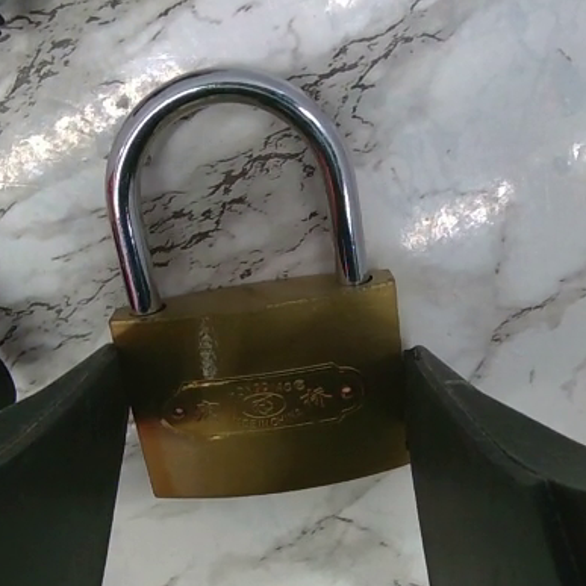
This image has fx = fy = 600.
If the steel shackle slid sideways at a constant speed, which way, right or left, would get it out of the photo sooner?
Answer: left
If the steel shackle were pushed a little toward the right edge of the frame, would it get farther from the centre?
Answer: no
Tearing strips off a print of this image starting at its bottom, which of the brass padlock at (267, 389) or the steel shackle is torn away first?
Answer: the brass padlock
